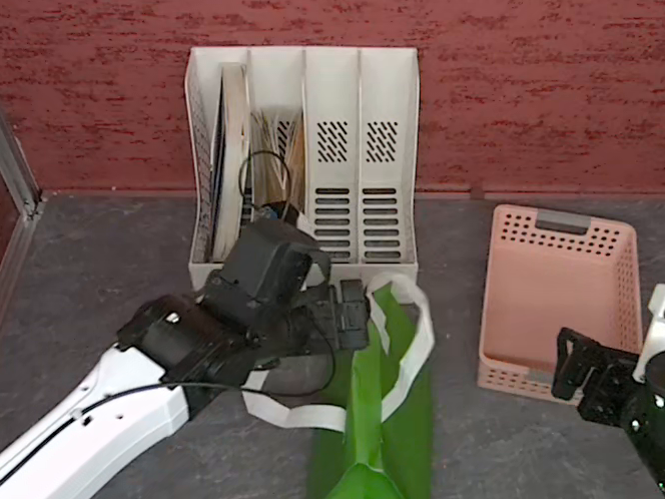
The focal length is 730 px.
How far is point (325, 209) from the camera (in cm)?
122.0
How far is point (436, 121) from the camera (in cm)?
115.3
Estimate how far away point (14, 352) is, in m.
1.040
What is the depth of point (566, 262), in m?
1.132
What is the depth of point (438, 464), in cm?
93.7
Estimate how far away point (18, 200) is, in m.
1.242
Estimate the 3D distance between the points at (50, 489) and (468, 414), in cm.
64.3
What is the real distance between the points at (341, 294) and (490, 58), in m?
0.540
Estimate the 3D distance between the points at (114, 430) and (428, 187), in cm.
88.3
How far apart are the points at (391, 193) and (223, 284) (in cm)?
71.1
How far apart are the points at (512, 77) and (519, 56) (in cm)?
3.7
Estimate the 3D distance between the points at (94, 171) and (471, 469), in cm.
78.9
